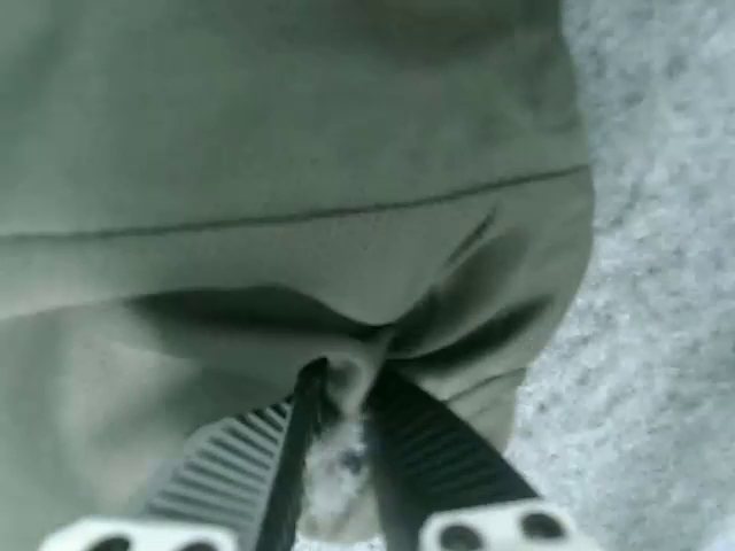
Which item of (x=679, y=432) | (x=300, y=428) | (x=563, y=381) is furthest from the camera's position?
(x=679, y=432)

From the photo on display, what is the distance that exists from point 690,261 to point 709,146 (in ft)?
0.105

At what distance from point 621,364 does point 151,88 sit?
0.139 metres

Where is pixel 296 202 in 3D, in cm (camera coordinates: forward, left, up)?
(9.1, 1.2, 1.3)

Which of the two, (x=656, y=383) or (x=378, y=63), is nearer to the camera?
(x=378, y=63)

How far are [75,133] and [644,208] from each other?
116 mm

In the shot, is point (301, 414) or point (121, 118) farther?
point (301, 414)

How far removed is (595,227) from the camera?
12.1 cm

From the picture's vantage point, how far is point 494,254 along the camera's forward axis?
0.107 m

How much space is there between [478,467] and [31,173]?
8.8cm

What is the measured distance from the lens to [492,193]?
97 mm

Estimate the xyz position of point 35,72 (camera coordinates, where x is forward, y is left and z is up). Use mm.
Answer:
(75, 48, 30)

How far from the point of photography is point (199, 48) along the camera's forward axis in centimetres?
7.7

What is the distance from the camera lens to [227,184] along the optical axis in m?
0.087

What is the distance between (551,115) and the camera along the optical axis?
0.096 m

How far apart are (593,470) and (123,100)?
17.6 cm

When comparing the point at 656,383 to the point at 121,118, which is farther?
the point at 656,383

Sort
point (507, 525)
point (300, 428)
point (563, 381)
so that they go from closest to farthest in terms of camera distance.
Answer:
point (507, 525), point (300, 428), point (563, 381)

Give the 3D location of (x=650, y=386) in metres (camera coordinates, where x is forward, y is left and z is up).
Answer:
(0.157, -0.086, -0.033)

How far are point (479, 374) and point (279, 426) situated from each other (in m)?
0.052

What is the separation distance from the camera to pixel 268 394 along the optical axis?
112 millimetres

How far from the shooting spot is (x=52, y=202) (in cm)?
8.5

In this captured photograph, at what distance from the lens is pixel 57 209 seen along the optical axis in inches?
3.37
